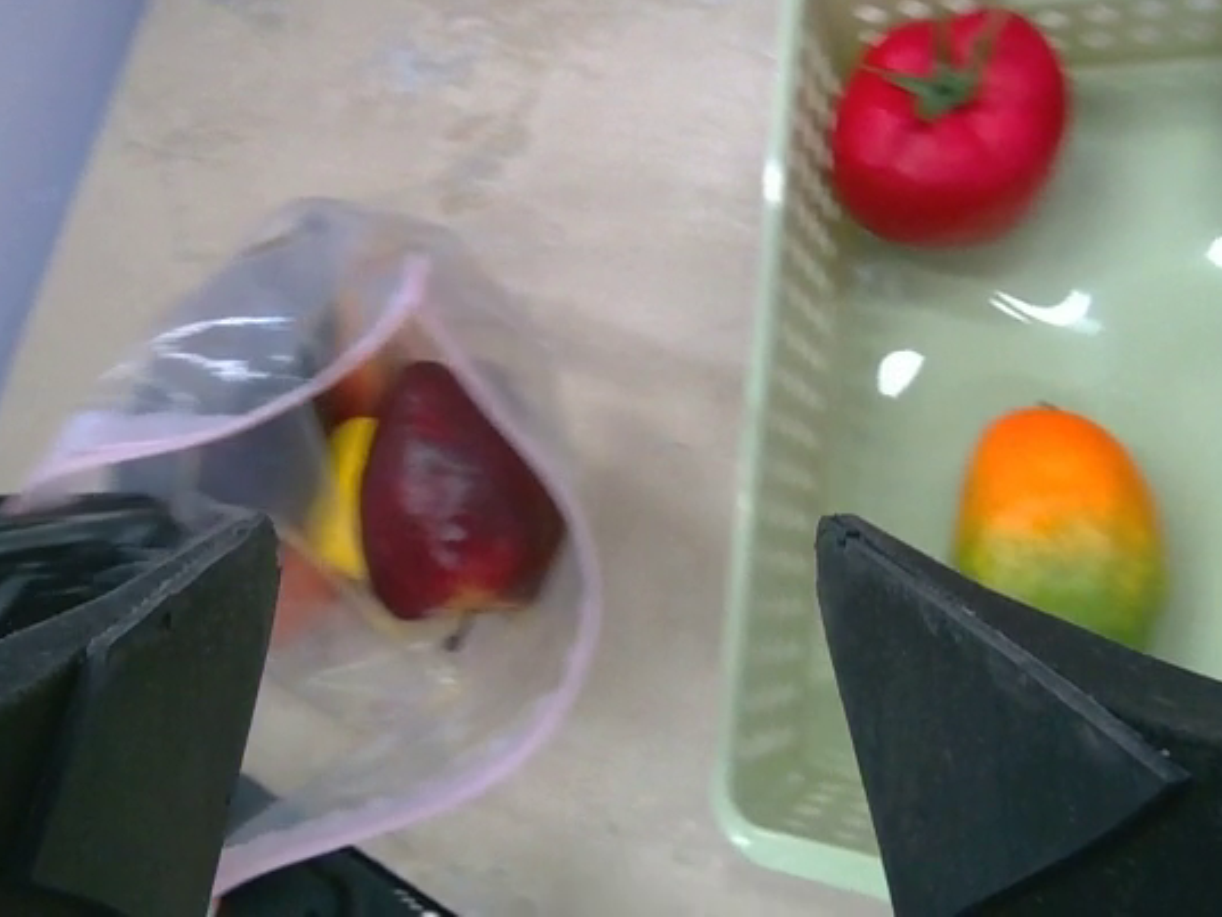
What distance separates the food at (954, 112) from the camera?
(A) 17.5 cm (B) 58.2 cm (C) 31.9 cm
C
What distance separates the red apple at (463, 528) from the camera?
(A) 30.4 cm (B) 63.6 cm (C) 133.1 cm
A
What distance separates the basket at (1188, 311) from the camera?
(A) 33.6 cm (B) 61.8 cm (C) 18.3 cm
A
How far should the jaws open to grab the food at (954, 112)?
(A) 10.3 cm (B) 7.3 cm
B
